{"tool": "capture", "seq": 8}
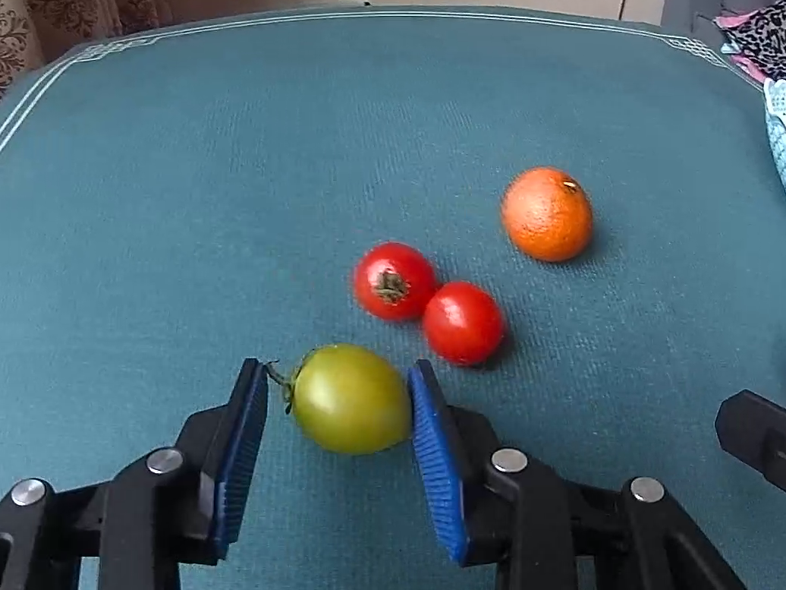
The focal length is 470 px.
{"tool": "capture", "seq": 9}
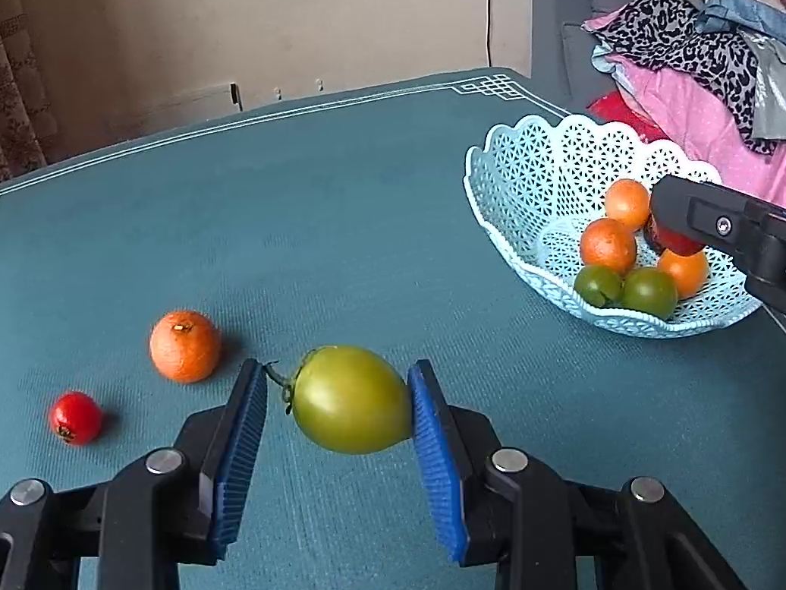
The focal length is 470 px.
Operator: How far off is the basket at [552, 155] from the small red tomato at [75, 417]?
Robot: roughly 363 millimetres
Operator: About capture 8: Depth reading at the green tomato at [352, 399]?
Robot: roughly 106 millimetres
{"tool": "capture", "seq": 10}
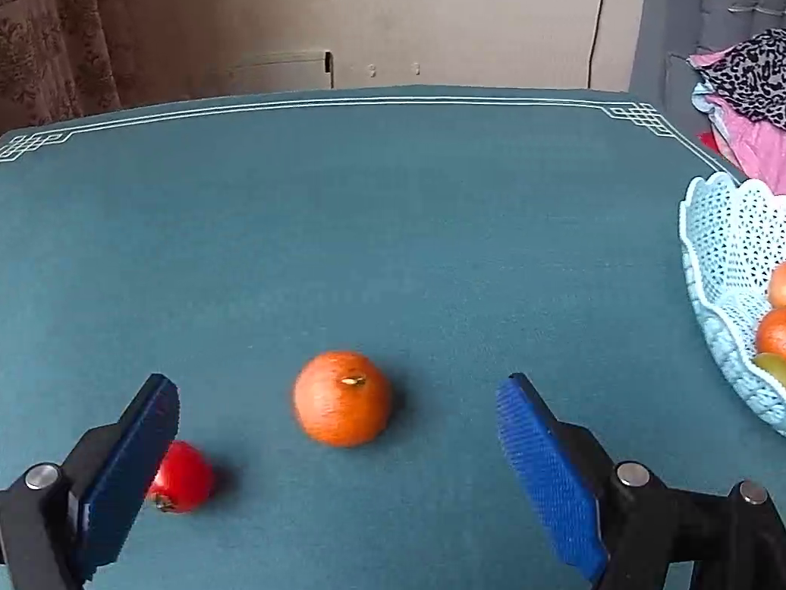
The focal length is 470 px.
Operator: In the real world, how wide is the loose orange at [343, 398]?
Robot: roughly 39 millimetres
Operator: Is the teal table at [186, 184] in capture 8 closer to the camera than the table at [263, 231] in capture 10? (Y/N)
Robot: Y
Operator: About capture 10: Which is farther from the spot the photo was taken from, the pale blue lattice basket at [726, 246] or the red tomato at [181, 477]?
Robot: the pale blue lattice basket
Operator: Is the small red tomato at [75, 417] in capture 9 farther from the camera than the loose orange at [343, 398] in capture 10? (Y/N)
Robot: Y
